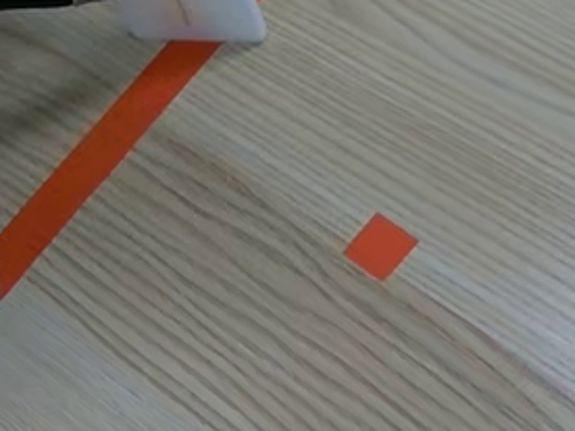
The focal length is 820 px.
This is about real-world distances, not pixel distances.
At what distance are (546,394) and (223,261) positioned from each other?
124mm

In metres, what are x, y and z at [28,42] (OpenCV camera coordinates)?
(-0.109, -0.073, 0.361)

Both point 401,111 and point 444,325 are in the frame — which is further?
point 401,111

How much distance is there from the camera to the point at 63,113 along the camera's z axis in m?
0.343

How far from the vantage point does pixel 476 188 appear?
29.4 centimetres

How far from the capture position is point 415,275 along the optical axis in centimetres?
28.7

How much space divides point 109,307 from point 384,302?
0.332 feet

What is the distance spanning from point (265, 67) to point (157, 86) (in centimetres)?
4.5

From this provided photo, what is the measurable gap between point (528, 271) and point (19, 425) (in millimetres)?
188

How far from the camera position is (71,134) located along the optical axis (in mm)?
338

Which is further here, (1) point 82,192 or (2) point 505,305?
(1) point 82,192

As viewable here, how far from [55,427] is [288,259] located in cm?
10.1

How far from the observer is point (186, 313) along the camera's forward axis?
0.983ft

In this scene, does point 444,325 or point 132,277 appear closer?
point 444,325

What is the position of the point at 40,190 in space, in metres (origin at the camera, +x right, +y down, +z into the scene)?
(-0.096, -0.010, 0.331)

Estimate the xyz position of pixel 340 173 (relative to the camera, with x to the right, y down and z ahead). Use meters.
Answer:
(0.020, -0.016, 0.308)

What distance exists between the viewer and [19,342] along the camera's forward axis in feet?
1.013

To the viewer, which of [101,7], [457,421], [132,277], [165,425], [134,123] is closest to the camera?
[457,421]

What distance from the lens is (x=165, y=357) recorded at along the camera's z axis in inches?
11.61

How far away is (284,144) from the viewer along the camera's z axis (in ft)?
1.041

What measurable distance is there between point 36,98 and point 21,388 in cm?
12.0

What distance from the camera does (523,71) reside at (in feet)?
1.009

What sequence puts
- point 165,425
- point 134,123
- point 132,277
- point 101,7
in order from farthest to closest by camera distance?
1. point 101,7
2. point 134,123
3. point 132,277
4. point 165,425
